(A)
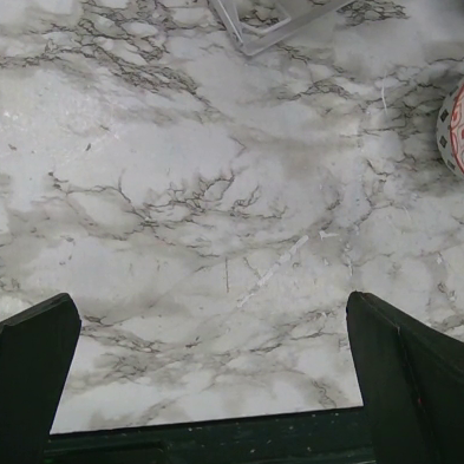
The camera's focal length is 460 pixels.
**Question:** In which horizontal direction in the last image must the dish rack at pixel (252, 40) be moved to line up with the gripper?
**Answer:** Left.

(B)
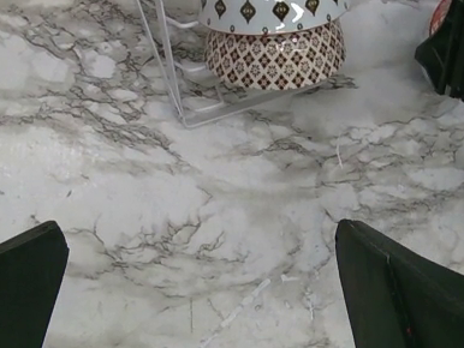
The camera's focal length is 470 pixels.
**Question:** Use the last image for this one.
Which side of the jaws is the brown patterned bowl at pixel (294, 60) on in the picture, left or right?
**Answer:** Right.

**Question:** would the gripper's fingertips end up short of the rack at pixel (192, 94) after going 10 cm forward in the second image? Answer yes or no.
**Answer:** Yes.

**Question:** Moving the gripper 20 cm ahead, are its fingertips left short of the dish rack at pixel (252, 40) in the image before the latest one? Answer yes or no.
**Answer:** Yes.

